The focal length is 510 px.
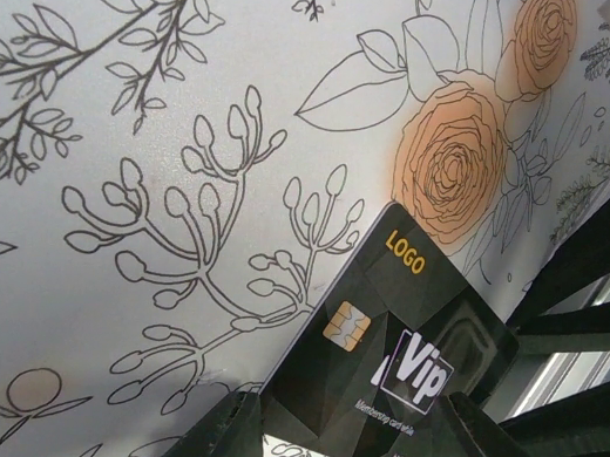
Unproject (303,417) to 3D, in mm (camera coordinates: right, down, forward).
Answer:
(0, 40, 107)

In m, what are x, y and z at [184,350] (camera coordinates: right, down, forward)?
(-0.020, 0.020, 0.086)

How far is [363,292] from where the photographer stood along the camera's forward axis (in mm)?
107

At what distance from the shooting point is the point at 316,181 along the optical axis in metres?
0.091

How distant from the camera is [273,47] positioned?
0.078 meters

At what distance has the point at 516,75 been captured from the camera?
11.6 cm

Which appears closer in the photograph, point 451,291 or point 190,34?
point 190,34

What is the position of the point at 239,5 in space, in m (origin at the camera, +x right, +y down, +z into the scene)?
(-0.009, -0.032, 0.073)

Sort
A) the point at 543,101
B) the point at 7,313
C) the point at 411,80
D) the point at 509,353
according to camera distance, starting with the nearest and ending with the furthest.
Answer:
the point at 7,313 < the point at 411,80 < the point at 543,101 < the point at 509,353

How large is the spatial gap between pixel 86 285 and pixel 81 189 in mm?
14

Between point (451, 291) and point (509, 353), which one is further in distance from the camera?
point (509, 353)

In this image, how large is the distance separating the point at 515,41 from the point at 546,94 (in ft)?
0.068

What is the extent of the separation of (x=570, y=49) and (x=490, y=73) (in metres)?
0.033

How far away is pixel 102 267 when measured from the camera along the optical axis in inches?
2.89

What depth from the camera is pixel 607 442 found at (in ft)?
0.354

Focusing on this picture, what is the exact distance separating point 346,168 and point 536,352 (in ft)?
0.362

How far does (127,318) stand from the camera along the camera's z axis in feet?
0.255

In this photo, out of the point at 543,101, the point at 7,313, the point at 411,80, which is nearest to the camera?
the point at 7,313

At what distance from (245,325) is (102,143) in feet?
0.131

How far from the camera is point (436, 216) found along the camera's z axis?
11.4 cm

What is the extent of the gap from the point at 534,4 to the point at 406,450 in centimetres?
11.6

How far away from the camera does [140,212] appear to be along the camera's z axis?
2.92 inches

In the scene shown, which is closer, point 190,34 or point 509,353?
point 190,34
